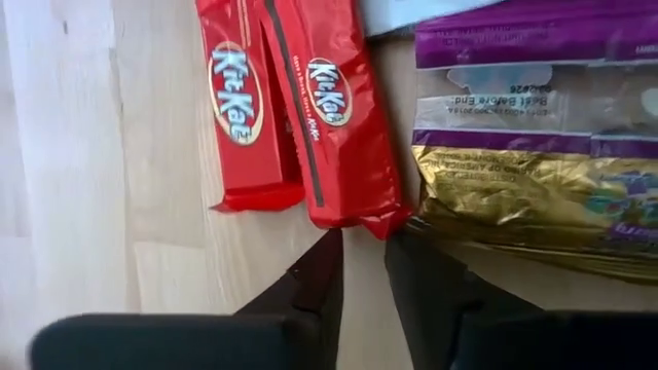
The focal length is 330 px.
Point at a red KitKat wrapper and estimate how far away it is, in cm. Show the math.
Location: (314, 34)
Edges: (292, 126), (380, 104)
Apparent size = sqrt((380 - 292)^2 + (126 - 104)^2) = 91 px
Actual size ≈ 2.8 cm
Depth = focal length * actual size / apparent size = 330 * 2.8 / 91 = 10.2 cm
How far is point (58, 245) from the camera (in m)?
0.194
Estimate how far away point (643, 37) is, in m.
0.070
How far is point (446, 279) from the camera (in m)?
0.069
